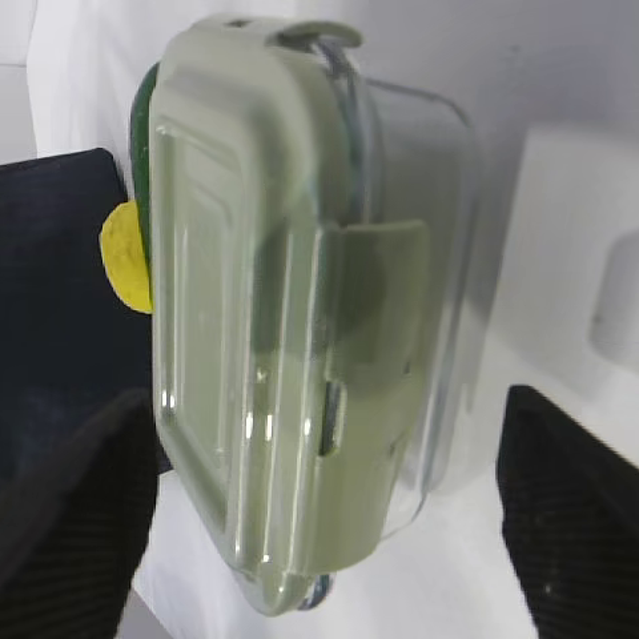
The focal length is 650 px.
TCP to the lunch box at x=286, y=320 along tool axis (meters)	0.018
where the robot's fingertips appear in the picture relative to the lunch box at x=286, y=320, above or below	below
